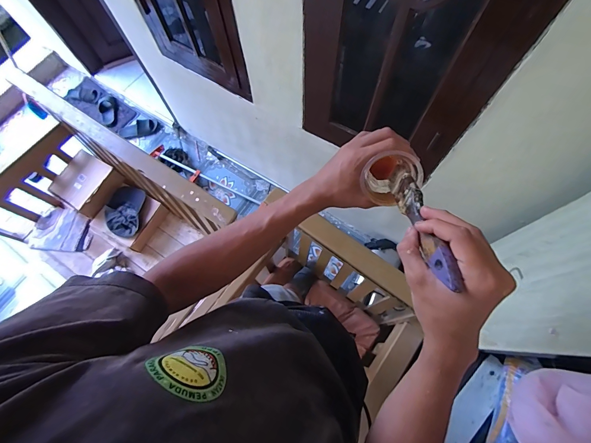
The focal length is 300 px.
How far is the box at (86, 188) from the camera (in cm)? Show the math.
Edges: (104, 162), (68, 206)
Real size across the line of sight: about 28.6 cm
Size in the image = sqrt((104 - 68)^2 + (206 - 162)^2) = 57 px
Distance = focal length * real size / size in the image = 300 * 28.6 / 57 = 150.5 cm
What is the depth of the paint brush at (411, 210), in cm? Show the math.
Edges: (395, 167), (458, 293)
Real size across the line of sight: about 14.0 cm
Size in the image = sqrt((458 - 395)^2 + (293 - 167)^2) = 141 px
Distance = focal length * real size / size in the image = 300 * 14.0 / 141 = 29.8 cm
